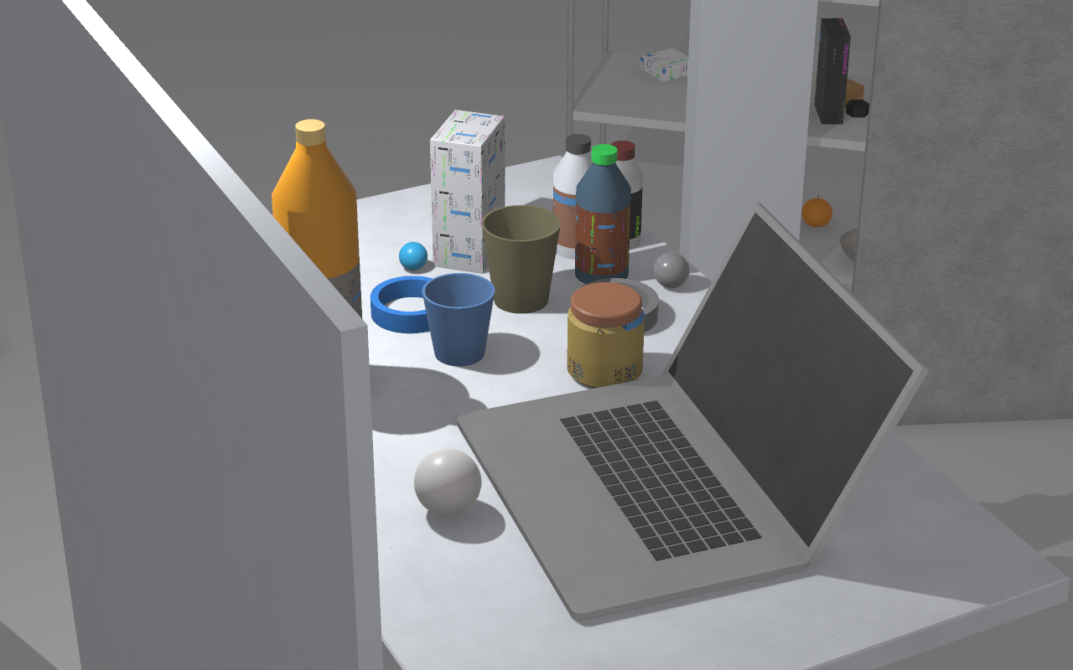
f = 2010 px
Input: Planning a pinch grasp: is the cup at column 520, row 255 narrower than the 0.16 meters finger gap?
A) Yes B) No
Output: A)
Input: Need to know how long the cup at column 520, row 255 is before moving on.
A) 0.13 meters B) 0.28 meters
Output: A)
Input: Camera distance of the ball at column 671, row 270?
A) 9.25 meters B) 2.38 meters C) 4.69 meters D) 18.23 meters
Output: B)
